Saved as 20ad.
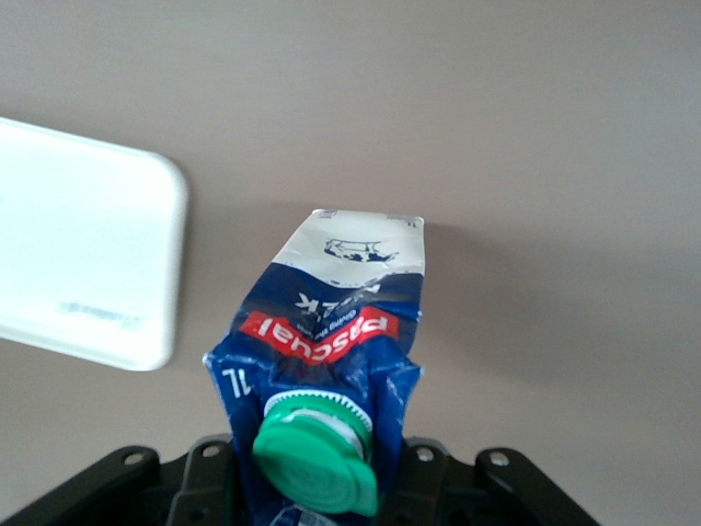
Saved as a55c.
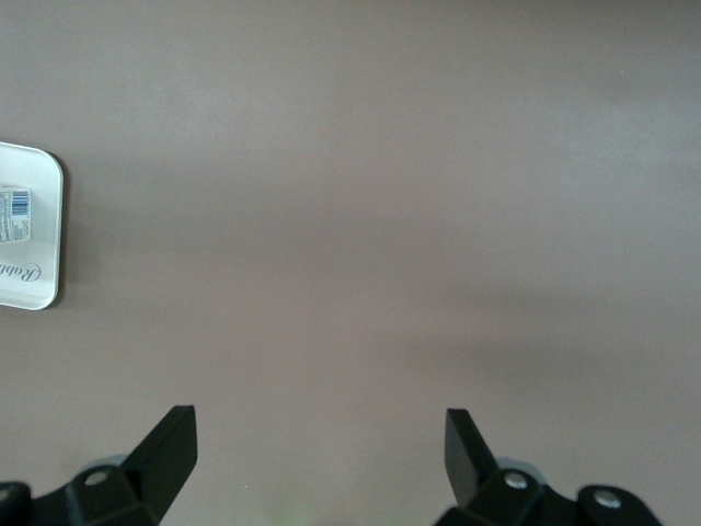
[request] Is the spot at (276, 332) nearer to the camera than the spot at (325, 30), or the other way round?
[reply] spot at (325, 30)
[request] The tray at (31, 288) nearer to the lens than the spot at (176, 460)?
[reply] No.
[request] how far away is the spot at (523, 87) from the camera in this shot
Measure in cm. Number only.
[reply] 52.9
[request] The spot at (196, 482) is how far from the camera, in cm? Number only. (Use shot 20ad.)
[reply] 10.2
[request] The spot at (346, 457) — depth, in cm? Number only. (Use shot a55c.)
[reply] 63.4
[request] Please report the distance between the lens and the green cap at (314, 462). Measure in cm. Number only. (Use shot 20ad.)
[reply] 11.1
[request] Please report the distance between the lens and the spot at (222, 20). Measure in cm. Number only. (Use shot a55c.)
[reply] 51.7
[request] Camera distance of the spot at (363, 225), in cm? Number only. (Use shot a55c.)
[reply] 56.5
